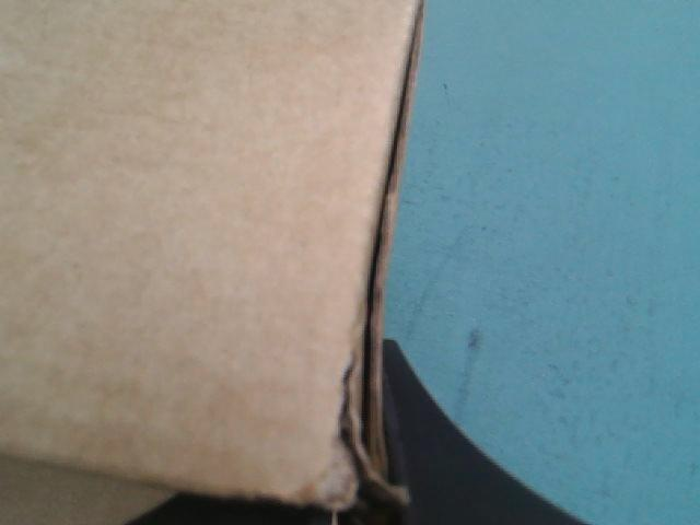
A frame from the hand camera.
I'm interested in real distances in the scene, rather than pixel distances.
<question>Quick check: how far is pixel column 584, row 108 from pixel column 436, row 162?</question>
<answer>9.2 centimetres.</answer>
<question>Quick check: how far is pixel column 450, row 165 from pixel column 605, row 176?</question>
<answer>8.5 centimetres.</answer>
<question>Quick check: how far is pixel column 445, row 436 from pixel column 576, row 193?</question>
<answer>24.4 centimetres.</answer>
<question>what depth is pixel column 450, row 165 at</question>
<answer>29.8 centimetres.</answer>
